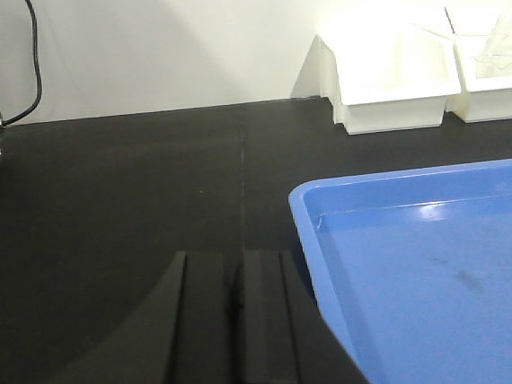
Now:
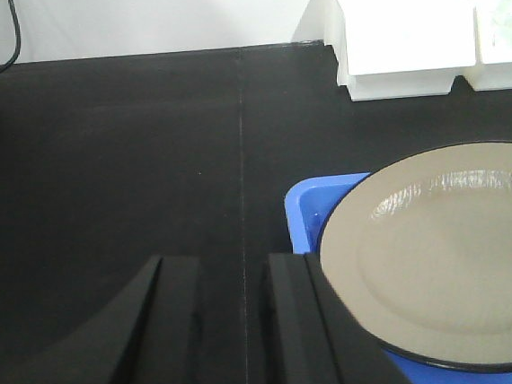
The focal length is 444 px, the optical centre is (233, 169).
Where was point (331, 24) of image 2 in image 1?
[326, 77]
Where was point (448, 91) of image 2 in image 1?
[439, 123]
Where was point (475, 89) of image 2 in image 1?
[465, 120]
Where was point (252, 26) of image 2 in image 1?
[254, 83]
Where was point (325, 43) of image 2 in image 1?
[321, 96]
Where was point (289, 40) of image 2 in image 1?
[288, 97]
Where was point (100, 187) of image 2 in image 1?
[103, 206]
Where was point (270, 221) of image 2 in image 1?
[270, 224]
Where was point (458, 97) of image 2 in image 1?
[450, 128]
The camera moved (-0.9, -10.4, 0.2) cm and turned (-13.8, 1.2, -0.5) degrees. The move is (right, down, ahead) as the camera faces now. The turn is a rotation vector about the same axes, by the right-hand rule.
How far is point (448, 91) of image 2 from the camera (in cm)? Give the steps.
In image 1: (439, 123)
Lens distortion: small
Without the rotation = (439, 123) rotated by (13.8, -1.2, 0.5) degrees = (440, 13)
Disparity in y = 13 - 91 = -78 px
Pixels from centre = 13 - 169 = -156 px
Depth = (focal length * move down - pixels from centre * move ahead) / disparity = (444 * (-10.4) - (-156) * 0.2) / (-78) = (-4617.6 - (-31.2)) / (-78) = -4586.4 / (-78) = 58.8 cm
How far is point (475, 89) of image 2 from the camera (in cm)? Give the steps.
In image 1: (465, 120)
Lens distortion: small
Without the rotation = (465, 120) rotated by (13.8, -1.2, 0.5) degrees = (467, 10)
Disparity in y = 10 - 89 = -79 px
Pixels from centre = 10 - 169 = -159 px
Depth = (focal length * move down - pixels from centre * move ahead) / disparity = (444 * (-10.4) - (-159) * 0.2) / (-79) = (-4617.6 - (-31.8)) / (-79) = -4585.8 / (-79) = 58.0 cm
